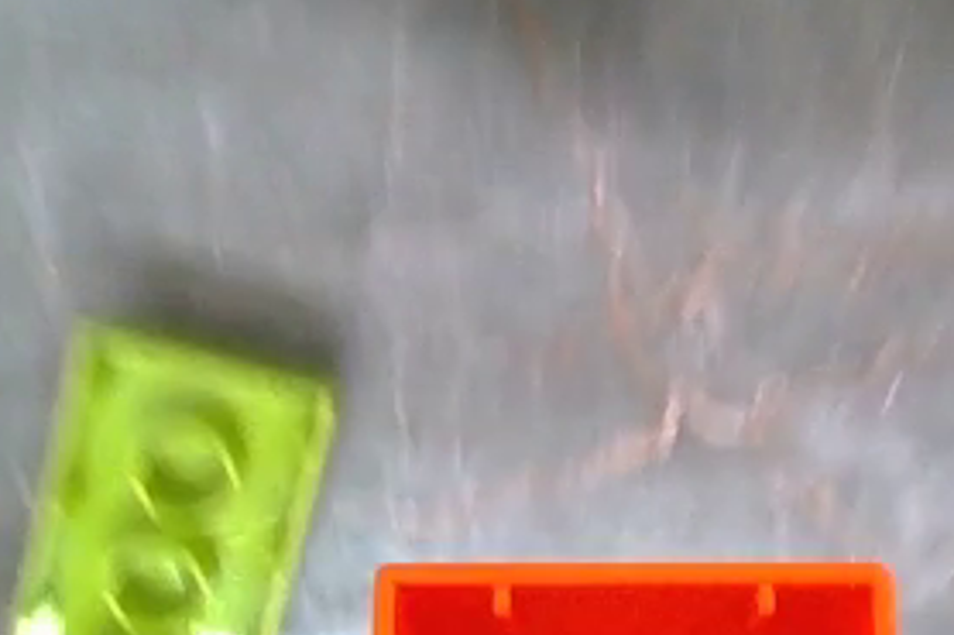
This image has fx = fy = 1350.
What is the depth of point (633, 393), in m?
0.184
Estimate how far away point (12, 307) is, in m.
0.176
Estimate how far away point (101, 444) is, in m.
0.171
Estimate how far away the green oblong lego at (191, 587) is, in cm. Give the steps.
True size: about 3.3 cm
Endpoints: (28, 552), (283, 608)
Apparent size = sqrt((283 - 28)^2 + (608 - 552)^2) = 261 px
Depth = focal length * true size / apparent size = 1350 * 3.3 / 261 = 17.1 cm
